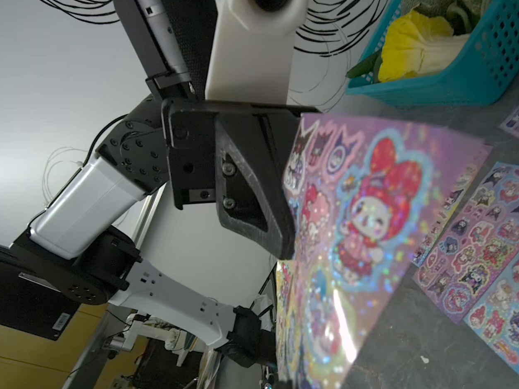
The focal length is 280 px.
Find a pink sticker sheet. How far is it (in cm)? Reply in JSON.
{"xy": [518, 194], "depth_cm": 29.5}
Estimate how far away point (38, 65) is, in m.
0.577
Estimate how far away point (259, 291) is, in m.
0.900
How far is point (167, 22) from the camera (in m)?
0.189
